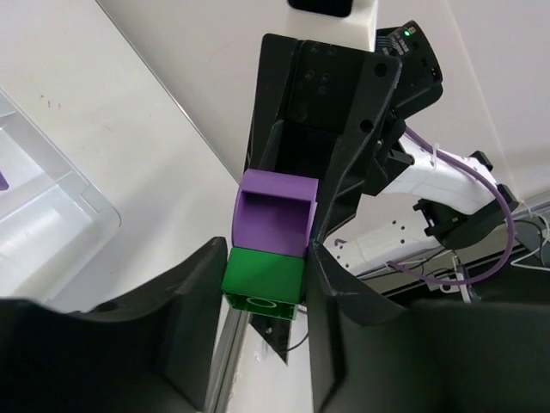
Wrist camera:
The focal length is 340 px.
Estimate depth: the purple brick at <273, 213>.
145mm
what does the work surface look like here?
It's a plain, smooth white or light grey surface.
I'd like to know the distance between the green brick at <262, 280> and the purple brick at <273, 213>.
28mm
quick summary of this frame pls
Black gripper fingers in the foreground hold a green block against a purple one held by another robot arm's black gripper, with part of a white tray at the left.
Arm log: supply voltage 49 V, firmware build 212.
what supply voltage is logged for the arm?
49 V
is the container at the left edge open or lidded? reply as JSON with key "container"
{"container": "open"}
